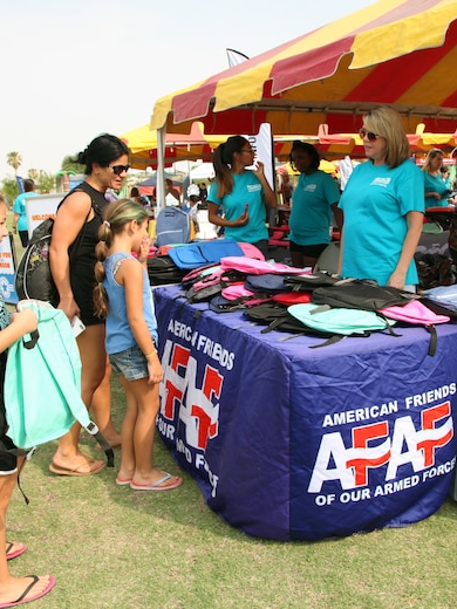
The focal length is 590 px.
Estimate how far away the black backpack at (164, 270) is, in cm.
433.2
